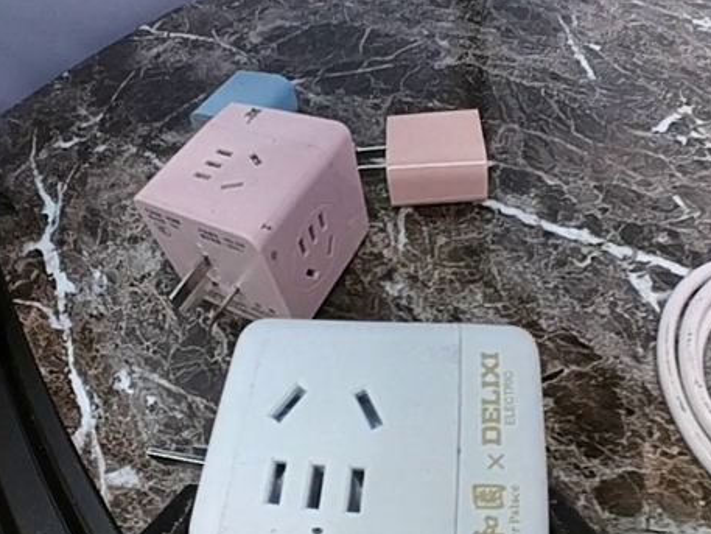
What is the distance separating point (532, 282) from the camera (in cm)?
20.0

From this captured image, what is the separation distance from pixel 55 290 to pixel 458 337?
22.0 centimetres

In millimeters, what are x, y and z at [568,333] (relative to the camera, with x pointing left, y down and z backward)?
(-78, 25, -183)

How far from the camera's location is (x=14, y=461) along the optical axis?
7.10 inches

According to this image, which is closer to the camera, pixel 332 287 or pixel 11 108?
pixel 332 287

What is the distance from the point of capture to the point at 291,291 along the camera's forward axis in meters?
0.182

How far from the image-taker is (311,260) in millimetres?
188

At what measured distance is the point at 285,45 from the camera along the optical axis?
35.0 centimetres

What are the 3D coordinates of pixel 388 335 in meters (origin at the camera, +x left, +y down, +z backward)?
(-0.006, 0.013, -0.098)

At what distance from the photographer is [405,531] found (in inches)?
2.87

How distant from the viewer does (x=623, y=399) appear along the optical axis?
0.536 feet

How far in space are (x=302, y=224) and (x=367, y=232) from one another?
5.9cm

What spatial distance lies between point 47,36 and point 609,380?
50.8 centimetres

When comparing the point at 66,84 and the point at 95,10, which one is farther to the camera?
the point at 95,10

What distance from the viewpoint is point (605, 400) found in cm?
16.4

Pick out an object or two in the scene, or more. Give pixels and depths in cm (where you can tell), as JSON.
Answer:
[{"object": "blue charger", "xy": [246, 94]}, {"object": "pink cube adapter", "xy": [251, 204], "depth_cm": 16.3}, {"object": "white cube plug adapter", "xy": [369, 463], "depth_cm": 8.1}, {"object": "small pink charger", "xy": [437, 158], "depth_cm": 21.3}]

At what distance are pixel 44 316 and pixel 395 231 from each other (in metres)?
0.173

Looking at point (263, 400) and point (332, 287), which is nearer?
point (263, 400)
